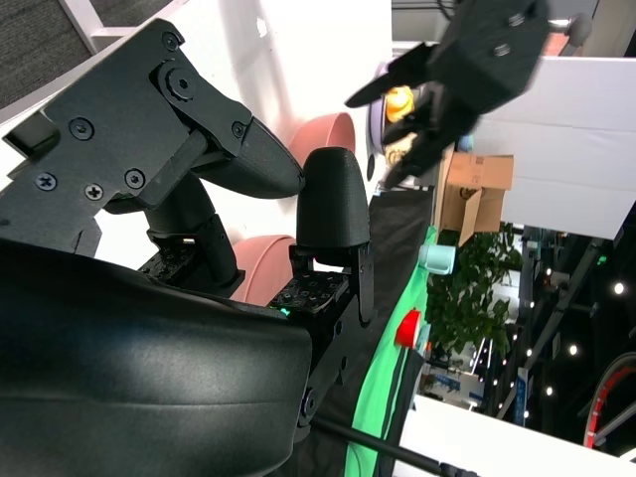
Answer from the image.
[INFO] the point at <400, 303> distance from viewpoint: 0.98m
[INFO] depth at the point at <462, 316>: 3.50m
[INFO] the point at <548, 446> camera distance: 1.72m
